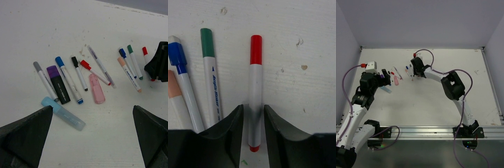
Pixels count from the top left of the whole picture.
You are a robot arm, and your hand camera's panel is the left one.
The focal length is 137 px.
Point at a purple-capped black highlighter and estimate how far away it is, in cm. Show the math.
Location: (57, 84)
Edges: (50, 66), (66, 103)
Size in pixels = √((66 - 50)² + (103 - 66)²) = 40 px
Physical size ≈ 10.6 cm
Depth = focal length · physical size / size in pixels = 137 · 10.6 / 40 = 36.3 cm
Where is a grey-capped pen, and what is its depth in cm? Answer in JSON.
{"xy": [43, 81], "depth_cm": 34.7}
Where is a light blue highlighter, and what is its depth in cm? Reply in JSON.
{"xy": [63, 113], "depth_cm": 32.2}
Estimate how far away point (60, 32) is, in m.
0.415
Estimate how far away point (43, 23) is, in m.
0.413
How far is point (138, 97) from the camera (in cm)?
39.9
